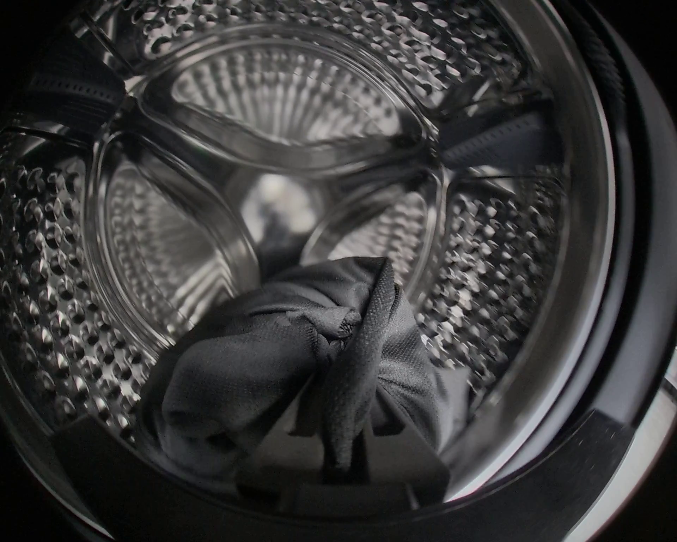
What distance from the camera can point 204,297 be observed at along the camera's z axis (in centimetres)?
18.6

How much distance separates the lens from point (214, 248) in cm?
17.0

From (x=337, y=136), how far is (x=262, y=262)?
0.530 feet

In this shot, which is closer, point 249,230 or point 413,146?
point 249,230

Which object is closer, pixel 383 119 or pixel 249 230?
pixel 249 230

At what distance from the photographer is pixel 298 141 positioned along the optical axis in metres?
0.159

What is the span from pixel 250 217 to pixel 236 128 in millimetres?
92

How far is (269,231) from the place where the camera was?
0.169m

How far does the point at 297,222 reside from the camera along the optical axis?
0.574 feet

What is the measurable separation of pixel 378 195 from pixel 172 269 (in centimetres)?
26.2

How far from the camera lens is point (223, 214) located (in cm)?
15.5

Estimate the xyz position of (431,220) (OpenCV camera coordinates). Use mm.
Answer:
(152, -81, 271)

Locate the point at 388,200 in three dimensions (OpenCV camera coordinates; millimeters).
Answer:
(67, -91, 226)

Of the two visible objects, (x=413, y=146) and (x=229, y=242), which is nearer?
(x=229, y=242)

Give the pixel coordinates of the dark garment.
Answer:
(282, 367)

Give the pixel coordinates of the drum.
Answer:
(64, 282)

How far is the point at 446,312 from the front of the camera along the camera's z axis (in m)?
0.255

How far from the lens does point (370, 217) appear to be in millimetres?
220

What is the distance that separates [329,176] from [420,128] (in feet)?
0.549
